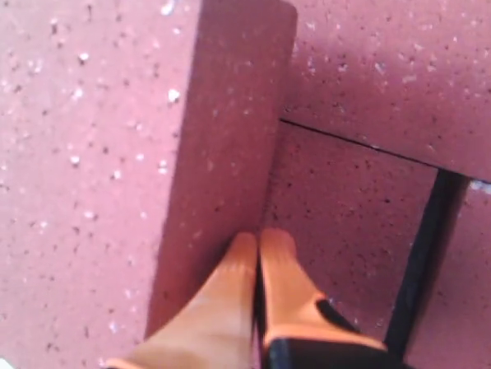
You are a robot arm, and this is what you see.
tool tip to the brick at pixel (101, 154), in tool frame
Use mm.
The brick at pixel (101, 154) is 37 mm to the left, 39 mm up and 12 mm back.
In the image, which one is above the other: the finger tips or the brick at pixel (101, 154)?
The brick at pixel (101, 154) appears above the finger tips in the image.
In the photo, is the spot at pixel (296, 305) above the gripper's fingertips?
No.
